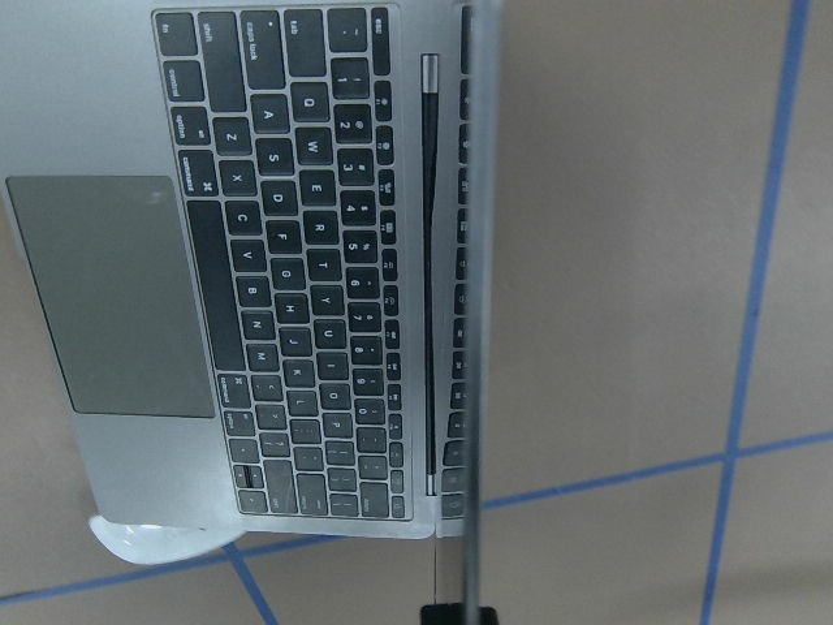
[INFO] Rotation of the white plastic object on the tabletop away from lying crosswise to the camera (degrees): 2 deg
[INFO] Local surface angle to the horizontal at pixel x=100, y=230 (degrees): 11 deg
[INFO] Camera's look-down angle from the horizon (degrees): 59 deg
